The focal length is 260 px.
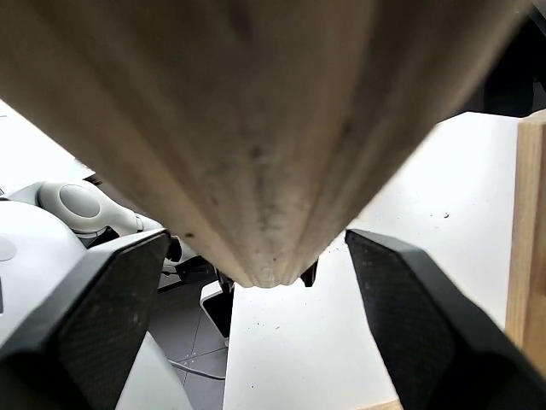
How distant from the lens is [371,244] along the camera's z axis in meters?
0.083

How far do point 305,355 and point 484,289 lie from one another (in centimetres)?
23.3

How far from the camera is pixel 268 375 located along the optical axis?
0.330 m

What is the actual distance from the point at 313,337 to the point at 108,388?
0.327 meters

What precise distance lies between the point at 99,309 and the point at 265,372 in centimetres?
32.8

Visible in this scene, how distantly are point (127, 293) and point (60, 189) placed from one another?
22.9 cm

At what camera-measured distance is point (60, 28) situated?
0.056 m

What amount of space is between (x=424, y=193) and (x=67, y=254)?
574 millimetres

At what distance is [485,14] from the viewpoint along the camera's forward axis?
61mm

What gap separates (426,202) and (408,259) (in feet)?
1.663

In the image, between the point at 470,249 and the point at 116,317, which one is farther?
the point at 470,249

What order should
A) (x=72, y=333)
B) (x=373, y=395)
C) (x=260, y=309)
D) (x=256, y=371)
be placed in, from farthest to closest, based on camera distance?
(x=260, y=309)
(x=256, y=371)
(x=373, y=395)
(x=72, y=333)

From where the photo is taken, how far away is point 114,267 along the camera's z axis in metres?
0.065

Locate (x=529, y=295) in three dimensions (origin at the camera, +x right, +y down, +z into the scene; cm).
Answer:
(17.9, 5.2, 17.4)

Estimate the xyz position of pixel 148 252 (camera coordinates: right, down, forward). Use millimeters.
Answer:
(-37, 10, 82)

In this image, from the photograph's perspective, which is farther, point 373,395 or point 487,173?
point 487,173

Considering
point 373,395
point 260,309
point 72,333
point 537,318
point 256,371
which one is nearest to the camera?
point 72,333

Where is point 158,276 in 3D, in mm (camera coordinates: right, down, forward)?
(-37, 19, 89)

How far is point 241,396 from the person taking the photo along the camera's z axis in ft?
1.052

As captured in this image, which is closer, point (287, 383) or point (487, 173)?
point (287, 383)

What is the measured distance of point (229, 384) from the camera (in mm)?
339

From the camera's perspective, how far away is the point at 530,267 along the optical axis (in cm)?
16.8

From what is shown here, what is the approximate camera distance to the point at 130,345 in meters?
0.071
